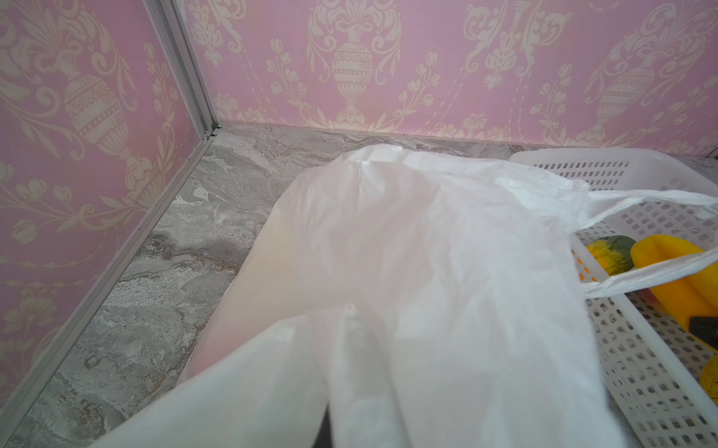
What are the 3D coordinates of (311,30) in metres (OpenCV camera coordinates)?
(-0.087, -0.333, 0.463)

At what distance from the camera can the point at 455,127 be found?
58.8 centimetres

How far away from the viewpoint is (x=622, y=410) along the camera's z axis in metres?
0.26

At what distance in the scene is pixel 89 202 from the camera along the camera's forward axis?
346mm

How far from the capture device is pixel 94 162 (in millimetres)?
349

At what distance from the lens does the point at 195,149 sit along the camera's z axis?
562 millimetres

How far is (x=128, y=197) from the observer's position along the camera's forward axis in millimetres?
407

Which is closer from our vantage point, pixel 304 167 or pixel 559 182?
pixel 559 182

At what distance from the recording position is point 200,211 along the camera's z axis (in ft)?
1.30

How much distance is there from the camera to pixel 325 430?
68 millimetres

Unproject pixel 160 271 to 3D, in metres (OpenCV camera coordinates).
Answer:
(-0.255, 0.056, 0.329)

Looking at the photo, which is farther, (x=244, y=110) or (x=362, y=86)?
(x=244, y=110)

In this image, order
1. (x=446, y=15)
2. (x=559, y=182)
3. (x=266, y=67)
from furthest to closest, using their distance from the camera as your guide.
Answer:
(x=266, y=67) → (x=446, y=15) → (x=559, y=182)

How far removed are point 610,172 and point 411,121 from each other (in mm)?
359

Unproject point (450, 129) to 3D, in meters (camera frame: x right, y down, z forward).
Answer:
(0.211, -0.205, 0.592)

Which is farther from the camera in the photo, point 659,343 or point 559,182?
point 659,343

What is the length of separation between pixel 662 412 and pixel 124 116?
70.8 cm

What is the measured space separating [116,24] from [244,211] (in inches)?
12.11

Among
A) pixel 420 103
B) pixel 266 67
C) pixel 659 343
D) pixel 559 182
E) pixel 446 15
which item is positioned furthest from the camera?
pixel 420 103

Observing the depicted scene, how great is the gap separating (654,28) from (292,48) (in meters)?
0.65

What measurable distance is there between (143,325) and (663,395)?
50.1cm

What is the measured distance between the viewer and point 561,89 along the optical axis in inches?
20.60

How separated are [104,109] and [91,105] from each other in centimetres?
1.8
